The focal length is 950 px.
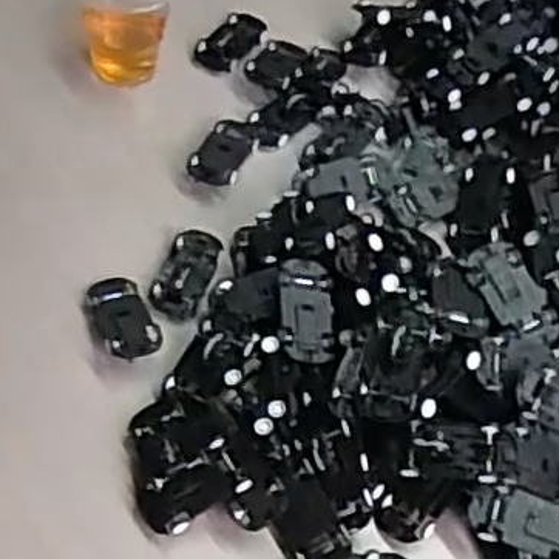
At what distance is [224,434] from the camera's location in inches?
19.00

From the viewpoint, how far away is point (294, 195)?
0.592m

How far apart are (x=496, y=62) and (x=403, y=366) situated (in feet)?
0.837

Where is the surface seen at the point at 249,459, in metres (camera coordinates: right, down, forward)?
(-0.015, 0.092, 0.476)

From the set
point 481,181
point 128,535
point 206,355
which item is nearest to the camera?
point 128,535

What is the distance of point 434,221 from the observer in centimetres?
62.3

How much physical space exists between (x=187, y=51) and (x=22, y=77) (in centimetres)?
11.7

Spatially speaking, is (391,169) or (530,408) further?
(391,169)

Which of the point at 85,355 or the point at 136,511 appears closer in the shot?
the point at 136,511

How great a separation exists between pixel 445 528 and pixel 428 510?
0.042 feet

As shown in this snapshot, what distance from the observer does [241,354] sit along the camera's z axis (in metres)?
0.524

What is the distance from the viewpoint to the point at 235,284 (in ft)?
1.811

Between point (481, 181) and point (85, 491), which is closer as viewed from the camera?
point (85, 491)

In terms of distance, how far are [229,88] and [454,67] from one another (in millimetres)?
152

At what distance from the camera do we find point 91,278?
1.830 feet

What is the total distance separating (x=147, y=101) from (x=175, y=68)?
0.032 meters

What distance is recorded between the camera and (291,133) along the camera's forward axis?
0.653 meters

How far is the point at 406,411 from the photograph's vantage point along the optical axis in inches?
19.26

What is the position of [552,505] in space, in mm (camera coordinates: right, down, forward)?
(140, 118, 496)

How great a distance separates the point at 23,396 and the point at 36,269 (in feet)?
0.268

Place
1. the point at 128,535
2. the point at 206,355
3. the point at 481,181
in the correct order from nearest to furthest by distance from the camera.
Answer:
the point at 128,535, the point at 206,355, the point at 481,181

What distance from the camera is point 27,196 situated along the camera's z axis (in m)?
0.592

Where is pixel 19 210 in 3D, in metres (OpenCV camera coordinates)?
(-0.162, -0.043, 0.583)
